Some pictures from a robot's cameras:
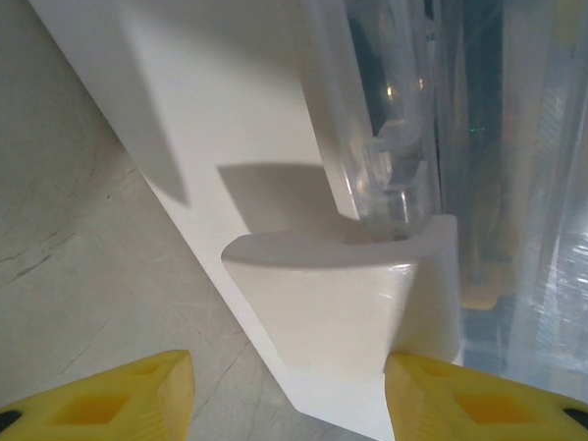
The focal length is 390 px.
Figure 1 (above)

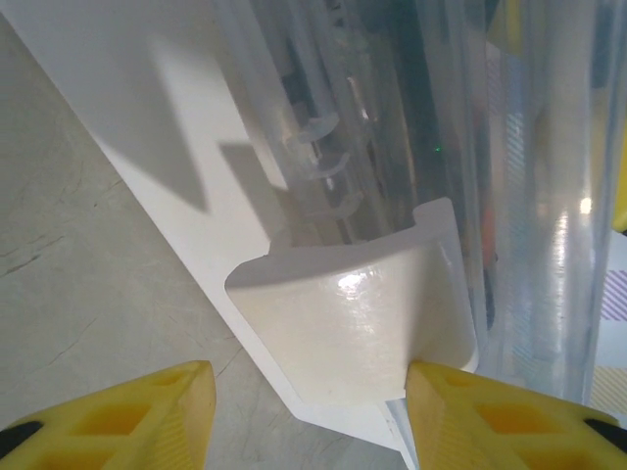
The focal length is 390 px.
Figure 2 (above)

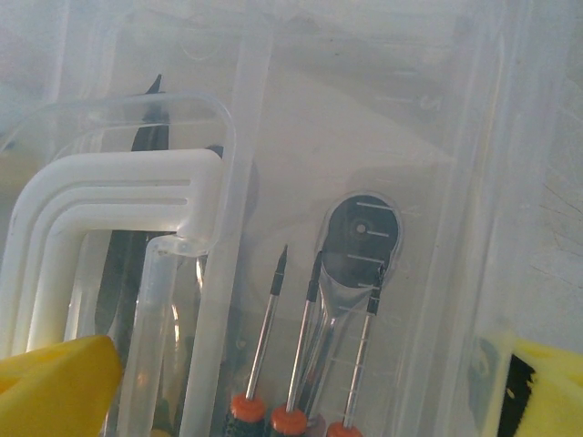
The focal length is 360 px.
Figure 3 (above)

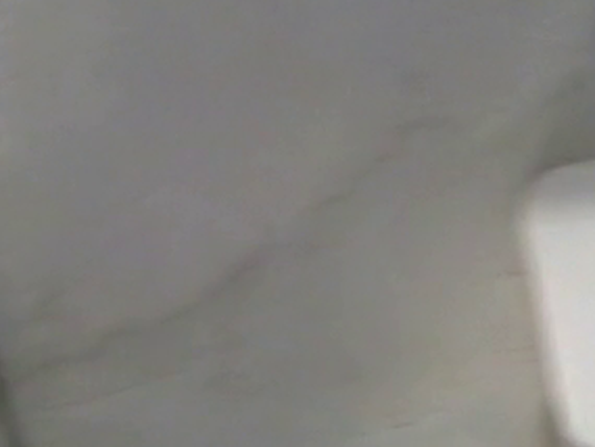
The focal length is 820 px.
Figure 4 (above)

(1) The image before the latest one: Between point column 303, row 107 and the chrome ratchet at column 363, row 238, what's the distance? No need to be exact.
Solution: 78 mm
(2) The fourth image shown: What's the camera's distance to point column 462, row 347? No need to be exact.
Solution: 296 mm
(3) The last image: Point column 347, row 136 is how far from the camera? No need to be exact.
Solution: 279 mm
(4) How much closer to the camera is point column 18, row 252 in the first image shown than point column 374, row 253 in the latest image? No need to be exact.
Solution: 198 mm
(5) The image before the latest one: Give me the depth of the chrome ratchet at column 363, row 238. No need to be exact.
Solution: 185 mm
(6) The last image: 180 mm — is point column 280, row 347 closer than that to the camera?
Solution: no
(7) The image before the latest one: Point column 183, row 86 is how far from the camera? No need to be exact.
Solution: 213 mm
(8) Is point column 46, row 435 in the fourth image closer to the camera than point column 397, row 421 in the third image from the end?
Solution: no
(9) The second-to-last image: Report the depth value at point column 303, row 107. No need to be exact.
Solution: 196 mm
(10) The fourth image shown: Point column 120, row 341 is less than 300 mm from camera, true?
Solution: yes
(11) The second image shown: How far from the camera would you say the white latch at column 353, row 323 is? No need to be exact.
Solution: 84 mm
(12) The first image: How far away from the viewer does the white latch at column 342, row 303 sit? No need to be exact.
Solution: 80 mm
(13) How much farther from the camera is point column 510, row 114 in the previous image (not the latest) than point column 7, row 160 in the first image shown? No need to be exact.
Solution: 90 mm
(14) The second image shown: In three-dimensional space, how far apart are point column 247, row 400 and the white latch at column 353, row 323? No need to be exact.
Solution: 115 mm
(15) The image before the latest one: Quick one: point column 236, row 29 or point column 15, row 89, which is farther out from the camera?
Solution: point column 15, row 89
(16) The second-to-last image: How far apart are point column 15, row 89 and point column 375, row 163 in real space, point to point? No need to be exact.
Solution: 248 mm
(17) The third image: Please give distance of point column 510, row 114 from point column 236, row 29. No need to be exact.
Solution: 154 mm
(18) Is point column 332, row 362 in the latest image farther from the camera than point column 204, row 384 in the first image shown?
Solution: yes
